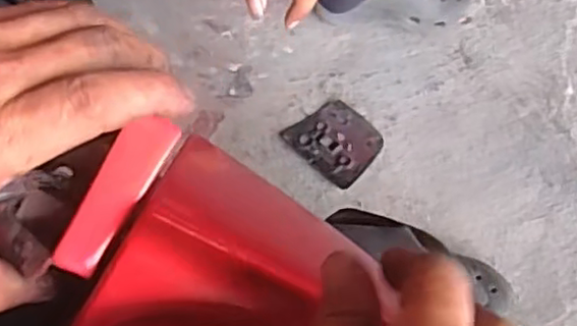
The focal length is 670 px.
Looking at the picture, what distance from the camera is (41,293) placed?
28.9 cm

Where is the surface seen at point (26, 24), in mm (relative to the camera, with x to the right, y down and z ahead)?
(-103, -54, 271)

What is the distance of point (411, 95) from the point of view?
993 mm

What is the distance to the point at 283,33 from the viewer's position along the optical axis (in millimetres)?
1058

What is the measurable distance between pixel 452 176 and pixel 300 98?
9.98 inches

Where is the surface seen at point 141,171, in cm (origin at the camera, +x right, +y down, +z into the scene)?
(-5.9, 0.3, 27.6)

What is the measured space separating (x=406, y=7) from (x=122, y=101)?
0.805m

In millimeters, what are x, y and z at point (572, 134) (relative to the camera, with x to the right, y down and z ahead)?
(406, -40, 936)

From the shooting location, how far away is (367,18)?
101.8 cm

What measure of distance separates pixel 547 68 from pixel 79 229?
2.861ft

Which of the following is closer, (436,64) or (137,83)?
(137,83)

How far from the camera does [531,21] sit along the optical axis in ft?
3.335

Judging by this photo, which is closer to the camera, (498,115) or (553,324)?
(553,324)

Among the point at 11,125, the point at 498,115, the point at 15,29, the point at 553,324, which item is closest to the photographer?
the point at 11,125

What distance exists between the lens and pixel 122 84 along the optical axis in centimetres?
25.6

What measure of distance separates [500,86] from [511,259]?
0.265 m

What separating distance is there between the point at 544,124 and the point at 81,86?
83.0 cm

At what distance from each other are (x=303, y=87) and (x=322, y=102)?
0.126 ft

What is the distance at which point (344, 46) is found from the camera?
1.041 m

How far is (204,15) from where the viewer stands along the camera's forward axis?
107.9 cm

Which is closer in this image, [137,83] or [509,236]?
[137,83]

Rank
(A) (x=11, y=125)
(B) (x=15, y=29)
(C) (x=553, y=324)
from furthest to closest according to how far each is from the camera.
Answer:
(C) (x=553, y=324), (B) (x=15, y=29), (A) (x=11, y=125)

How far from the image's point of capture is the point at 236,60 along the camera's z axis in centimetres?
104.7
